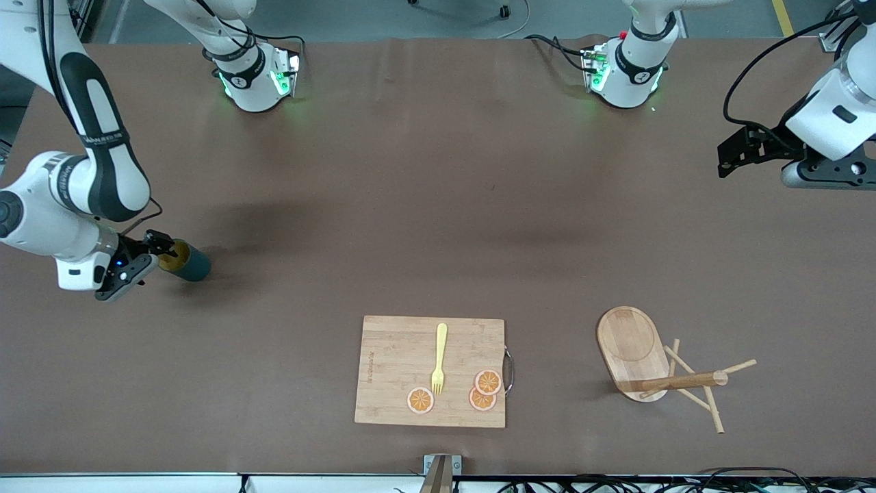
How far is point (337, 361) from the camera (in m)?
1.045
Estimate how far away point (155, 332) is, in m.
1.074
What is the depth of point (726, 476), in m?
0.943
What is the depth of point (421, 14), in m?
2.485
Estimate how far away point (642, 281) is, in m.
1.096
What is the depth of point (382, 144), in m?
1.249
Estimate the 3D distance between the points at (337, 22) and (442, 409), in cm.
222.7
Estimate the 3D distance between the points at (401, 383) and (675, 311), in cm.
66.5
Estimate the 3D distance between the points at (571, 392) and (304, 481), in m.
0.614
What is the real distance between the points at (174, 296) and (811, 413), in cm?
148.1
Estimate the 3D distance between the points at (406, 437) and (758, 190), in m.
1.085
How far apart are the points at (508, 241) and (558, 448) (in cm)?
48.6
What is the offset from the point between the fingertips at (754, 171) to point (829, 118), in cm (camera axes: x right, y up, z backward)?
-6.8, 2.0, 20.5
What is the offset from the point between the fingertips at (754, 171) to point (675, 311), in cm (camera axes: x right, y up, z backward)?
9.8, -26.3, -40.6
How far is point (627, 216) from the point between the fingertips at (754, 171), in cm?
49.8
